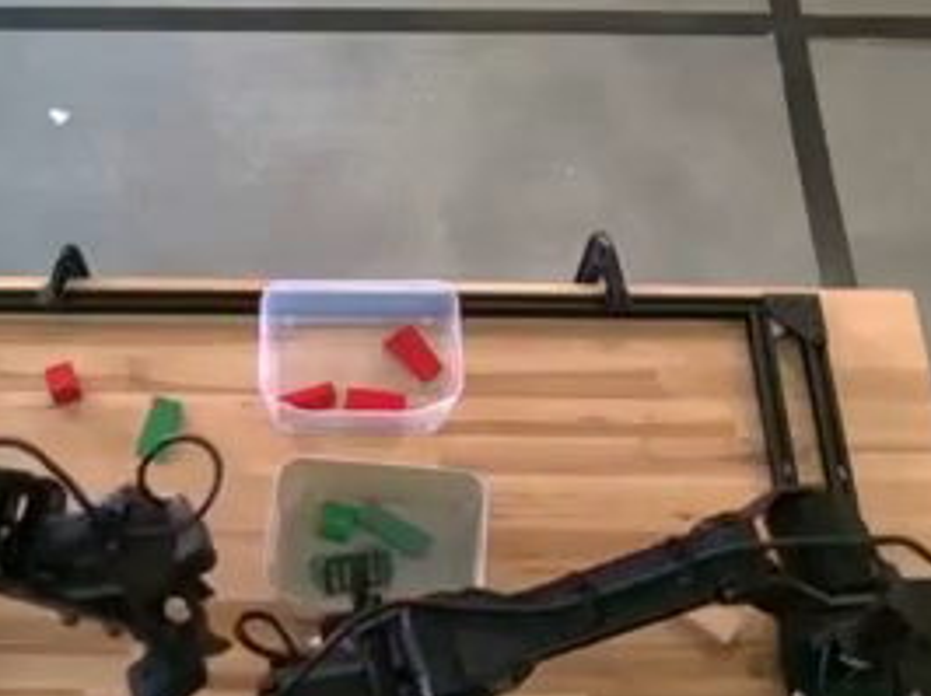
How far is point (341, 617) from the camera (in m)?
0.856
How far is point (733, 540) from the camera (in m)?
0.659
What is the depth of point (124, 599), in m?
0.800
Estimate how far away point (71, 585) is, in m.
0.727
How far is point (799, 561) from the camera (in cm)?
69.9
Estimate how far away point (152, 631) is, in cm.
81.8
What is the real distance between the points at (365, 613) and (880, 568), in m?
0.357
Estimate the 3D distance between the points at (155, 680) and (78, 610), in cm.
7.3
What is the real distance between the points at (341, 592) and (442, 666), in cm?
17.3
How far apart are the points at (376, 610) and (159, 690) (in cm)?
18.2
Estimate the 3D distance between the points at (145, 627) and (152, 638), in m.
0.012
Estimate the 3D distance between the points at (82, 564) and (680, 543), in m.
0.371
